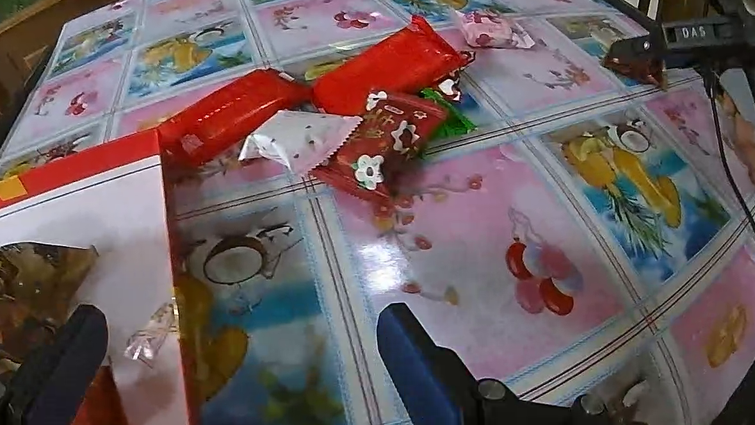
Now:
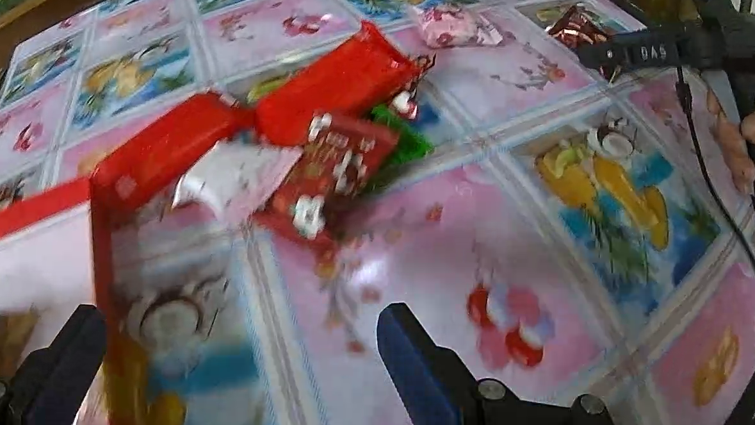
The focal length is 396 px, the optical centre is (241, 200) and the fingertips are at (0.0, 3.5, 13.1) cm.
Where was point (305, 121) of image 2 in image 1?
[362, 95]
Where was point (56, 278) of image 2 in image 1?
[118, 221]
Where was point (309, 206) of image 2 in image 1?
[370, 163]
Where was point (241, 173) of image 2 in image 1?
[308, 133]
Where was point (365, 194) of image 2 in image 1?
[417, 160]
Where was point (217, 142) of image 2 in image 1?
[279, 110]
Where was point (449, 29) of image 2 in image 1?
[488, 31]
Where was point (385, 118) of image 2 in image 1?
[433, 99]
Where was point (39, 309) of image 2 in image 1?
[99, 249]
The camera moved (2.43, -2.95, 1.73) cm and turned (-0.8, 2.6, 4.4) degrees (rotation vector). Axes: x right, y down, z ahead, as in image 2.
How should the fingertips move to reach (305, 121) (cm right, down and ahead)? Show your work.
In image 1: (362, 95)
Lens distortion: too large to triangulate
Depth by eye ≈ 22.6 cm
Right of the camera = (x - centre x) * depth / focal length = (305 - 241) * 22.6 / 396 = 3.7 cm
Down from the camera = (y - centre y) * depth / focal length = (121 - 200) * 22.6 / 396 = -4.5 cm
Offset = (right, down, depth) - fingertips = (3.7, -4.5, 22.6) - (0.0, 3.5, 13.1) = (3.7, -8.0, 9.5) cm
If I closed now, would that point be between the fingertips? no
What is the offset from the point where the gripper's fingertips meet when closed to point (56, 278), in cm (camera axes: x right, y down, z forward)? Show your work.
In image 1: (118, 221)
Lens distortion: too large to triangulate
Depth by eye ≈ 21.6 cm
Right of the camera ≈ -11.1 cm
Down from the camera ≈ 4.7 cm
Offset = (right, down, depth) - fingertips = (-11.1, 4.7, 21.6) - (0.0, 3.5, 13.1) = (-11.1, 1.2, 8.5) cm
If I closed now, would that point be between the fingertips? no
